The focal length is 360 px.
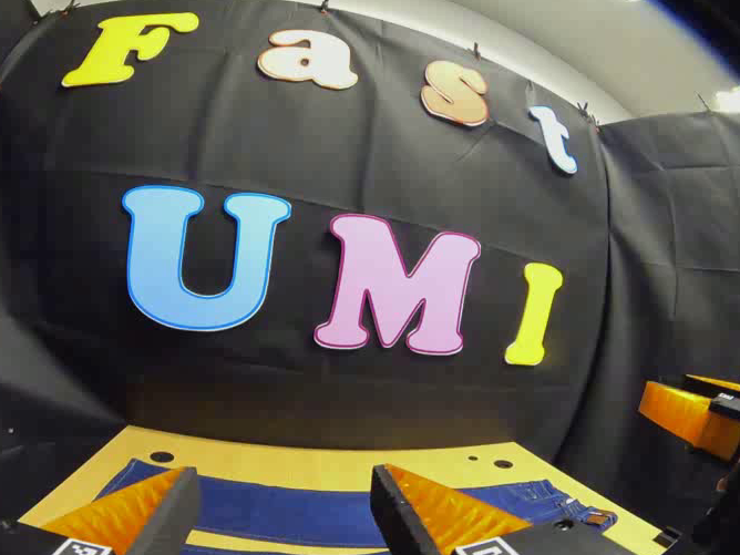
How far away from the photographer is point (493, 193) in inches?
35.26

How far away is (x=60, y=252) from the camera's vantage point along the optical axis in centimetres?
56.6

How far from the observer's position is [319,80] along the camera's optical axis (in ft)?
2.426

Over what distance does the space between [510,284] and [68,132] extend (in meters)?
1.192

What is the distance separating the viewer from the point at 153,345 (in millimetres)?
656

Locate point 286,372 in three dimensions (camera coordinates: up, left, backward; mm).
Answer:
(-243, 183, -751)

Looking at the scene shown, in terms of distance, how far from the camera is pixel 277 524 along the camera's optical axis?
18.73 inches

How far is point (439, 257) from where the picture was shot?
83.3 centimetres

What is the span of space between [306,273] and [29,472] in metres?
0.910

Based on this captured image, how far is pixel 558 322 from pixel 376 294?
24.46 inches

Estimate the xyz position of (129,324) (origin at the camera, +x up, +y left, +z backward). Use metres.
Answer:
(-0.108, 0.518, -0.633)

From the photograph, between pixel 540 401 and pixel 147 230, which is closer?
pixel 147 230

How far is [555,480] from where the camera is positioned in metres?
0.749

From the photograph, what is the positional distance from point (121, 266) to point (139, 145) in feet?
1.024

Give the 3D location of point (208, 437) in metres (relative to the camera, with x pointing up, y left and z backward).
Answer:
(-0.461, 0.392, -0.743)

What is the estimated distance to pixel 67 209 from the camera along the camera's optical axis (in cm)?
56.2

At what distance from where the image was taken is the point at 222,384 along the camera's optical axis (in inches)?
28.17

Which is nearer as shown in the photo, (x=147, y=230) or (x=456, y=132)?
(x=147, y=230)

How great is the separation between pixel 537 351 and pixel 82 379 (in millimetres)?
1247

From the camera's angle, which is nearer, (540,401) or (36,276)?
(36,276)

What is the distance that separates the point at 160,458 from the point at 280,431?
1.018ft
